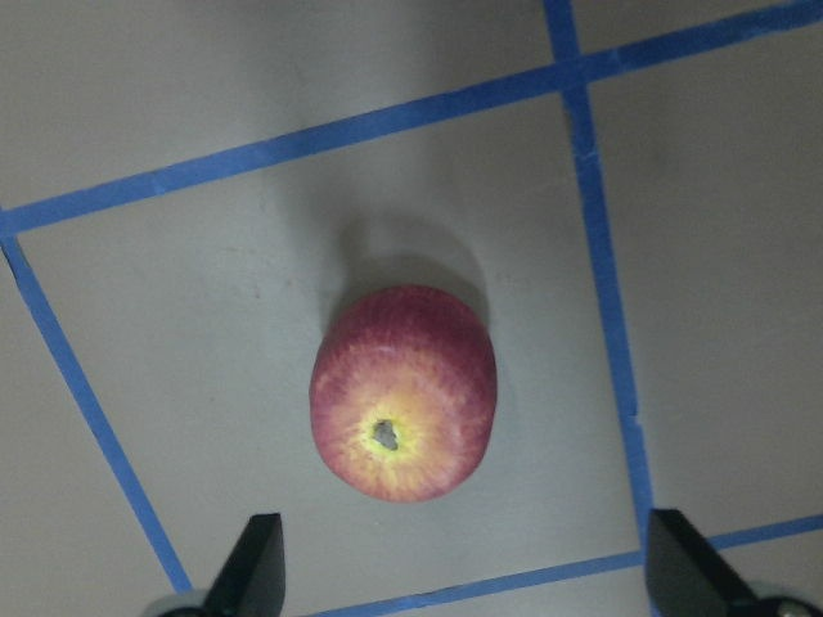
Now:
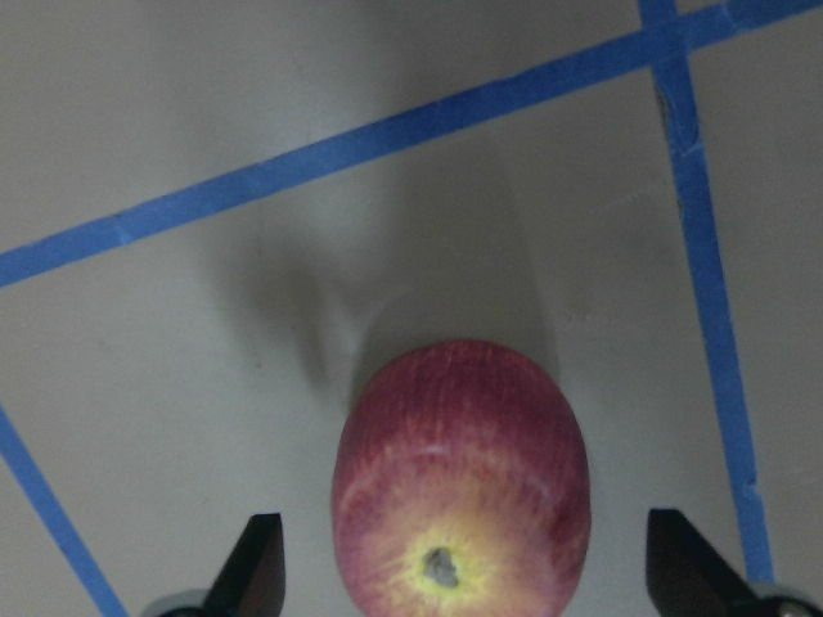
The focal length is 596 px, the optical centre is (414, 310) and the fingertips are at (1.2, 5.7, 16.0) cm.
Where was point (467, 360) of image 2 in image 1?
[414, 296]
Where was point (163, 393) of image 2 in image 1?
[185, 312]
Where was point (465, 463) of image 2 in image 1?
[404, 358]
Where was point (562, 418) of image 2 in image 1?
[479, 340]
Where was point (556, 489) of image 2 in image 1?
[467, 381]
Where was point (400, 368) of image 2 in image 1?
[365, 300]
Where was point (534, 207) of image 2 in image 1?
[472, 189]
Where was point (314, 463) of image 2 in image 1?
[296, 374]
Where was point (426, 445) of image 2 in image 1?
[378, 345]
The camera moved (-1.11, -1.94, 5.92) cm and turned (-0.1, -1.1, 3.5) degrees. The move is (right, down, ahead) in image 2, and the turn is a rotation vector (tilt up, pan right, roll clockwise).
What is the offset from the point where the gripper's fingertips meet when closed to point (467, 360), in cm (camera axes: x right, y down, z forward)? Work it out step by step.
In image 1: (414, 296)
Lens distortion: small
Corrected for the turn = (414, 296) rotated by (0.1, 1.1, -3.5) degrees = (425, 295)
Disparity in y = 295 - 360 = -65 px
Pixels from centre = 295 - 310 = -15 px
Depth = (focal length · move down - pixels from centre · move ahead) / disparity = (596 · (-1.94) - (-15) · 5.92) / (-65) = (-1156.24 - (-88.8)) / (-65) = -1067.44 / (-65) = 16.4 cm
Right of the camera = (x - centre x) · depth / focal length = (467 - 414) · 16.4 / 596 = 1.5 cm
Down from the camera = (y - centre y) · depth / focal length = (360 - 310) · 16.4 / 596 = 1.4 cm
From the fingertips = (right, down, depth) - fingertips = (1.5, 1.4, 16.4) - (1.2, 5.7, 16.0) = (0.3, -4.3, 0.4) cm
Between the fingers? no
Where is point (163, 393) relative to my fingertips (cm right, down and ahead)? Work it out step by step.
In image 1: (185, 312)
Lens distortion: small
Corrected for the turn = (185, 312) rotated by (0.1, 1.1, -3.5) degrees = (199, 324)
Disparity in y = 324 - 393 = -69 px
Pixels from centre = 324 - 310 = 14 px
Depth = (focal length · move down - pixels from centre · move ahead) / disparity = (596 · (-1.94) - 14 · 5.92) / (-69) = (-1156.24 - 82.88) / (-69) = -1239.12 / (-69) = 18.0 cm
Right of the camera = (x - centre x) · depth / focal length = (163 - 414) · 18.0 / 596 = -7.6 cm
Down from the camera = (y - centre y) · depth / focal length = (393 - 310) · 18.0 / 596 = 2.5 cm
From the fingertips = (right, down, depth) - fingertips = (-7.6, 2.5, 18.0) - (1.2, 5.7, 16.0) = (-8.8, -3.2, 2.0) cm
Between the fingers? no
